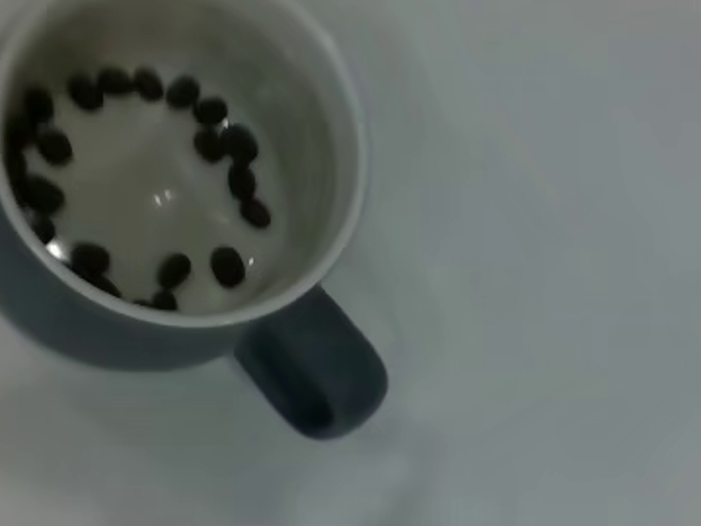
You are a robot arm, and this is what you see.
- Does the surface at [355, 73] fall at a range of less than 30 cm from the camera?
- No.
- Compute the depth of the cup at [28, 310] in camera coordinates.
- ~32.6 cm.
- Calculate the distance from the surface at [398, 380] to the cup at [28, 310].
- ~11.1 cm.
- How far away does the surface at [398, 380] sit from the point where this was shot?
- ~36.0 cm.
